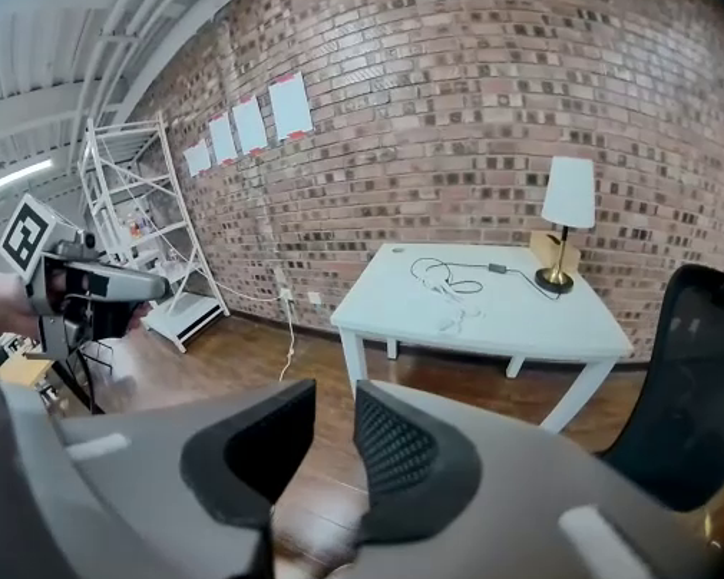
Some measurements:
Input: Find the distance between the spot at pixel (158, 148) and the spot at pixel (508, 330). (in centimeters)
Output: 260.4cm.
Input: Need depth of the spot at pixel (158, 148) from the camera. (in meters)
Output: 1.183m.
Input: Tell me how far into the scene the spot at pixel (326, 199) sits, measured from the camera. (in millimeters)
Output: 1032mm.
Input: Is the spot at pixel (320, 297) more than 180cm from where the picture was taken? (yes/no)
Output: No.
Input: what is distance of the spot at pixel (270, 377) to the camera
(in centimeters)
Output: 131.8cm.
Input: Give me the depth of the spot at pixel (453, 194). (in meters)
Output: 0.836m.
